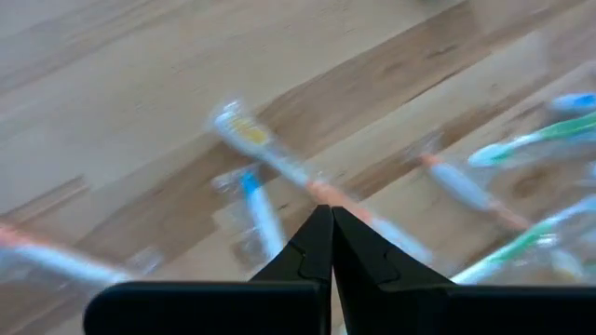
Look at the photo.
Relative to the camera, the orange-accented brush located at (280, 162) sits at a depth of 0.191 metres.
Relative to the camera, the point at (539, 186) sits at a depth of 0.242 metres.
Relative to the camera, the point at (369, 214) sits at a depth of 0.208 metres.
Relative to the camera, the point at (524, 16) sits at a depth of 0.226 metres.
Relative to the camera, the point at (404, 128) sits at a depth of 0.210 metres.
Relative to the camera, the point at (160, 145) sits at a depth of 0.174 metres.
